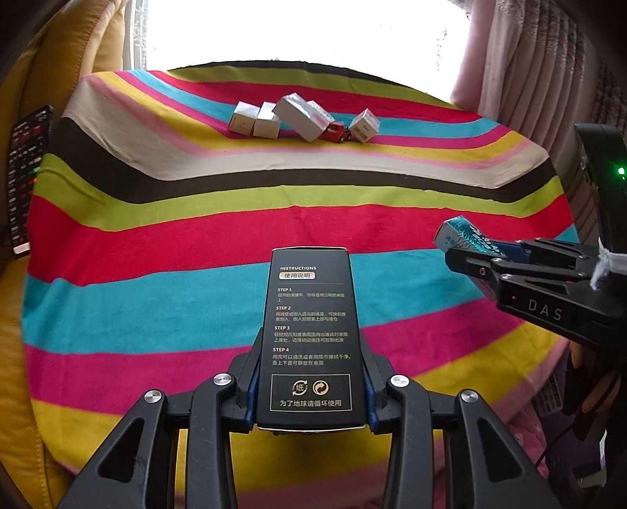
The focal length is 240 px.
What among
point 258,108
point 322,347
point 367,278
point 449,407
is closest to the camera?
point 449,407

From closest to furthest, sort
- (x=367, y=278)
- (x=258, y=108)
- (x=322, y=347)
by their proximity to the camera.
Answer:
1. (x=322, y=347)
2. (x=367, y=278)
3. (x=258, y=108)

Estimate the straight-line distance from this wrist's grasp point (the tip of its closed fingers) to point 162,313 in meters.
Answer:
0.103

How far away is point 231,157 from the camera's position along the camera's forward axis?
0.300m

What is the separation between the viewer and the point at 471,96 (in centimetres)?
44.3

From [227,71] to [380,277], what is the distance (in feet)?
1.613

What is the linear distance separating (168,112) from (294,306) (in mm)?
332

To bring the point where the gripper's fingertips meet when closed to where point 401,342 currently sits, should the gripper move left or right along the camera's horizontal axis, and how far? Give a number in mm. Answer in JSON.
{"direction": "right", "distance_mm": 62}

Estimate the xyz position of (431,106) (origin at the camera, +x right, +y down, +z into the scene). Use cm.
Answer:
(32.0, -42.3, 47.8)

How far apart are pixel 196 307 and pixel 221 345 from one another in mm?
34

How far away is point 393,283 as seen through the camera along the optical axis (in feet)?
0.599

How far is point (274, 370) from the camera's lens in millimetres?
84

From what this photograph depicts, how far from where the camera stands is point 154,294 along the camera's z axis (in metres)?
0.152

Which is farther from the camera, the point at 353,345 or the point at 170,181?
the point at 170,181

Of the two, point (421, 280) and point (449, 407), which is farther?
point (421, 280)

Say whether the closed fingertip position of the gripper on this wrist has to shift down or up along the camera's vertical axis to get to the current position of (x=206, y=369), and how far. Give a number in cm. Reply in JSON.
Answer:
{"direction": "down", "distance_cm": 2.6}

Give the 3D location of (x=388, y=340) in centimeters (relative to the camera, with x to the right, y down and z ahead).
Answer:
(5.2, 5.0, 15.0)

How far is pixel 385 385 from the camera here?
77mm

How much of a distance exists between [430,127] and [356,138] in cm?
23.6

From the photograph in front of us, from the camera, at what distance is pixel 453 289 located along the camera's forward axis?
0.605 feet

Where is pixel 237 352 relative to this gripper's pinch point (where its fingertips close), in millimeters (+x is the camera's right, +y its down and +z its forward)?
(-44, 18, 5)

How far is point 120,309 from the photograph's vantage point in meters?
0.138

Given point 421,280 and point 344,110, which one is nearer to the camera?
point 421,280

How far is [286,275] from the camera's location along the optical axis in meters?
0.112

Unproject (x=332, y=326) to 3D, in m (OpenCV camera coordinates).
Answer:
(0.009, 0.025, 0.096)

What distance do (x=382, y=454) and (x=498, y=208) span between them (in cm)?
41.5

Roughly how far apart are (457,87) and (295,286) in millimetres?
754
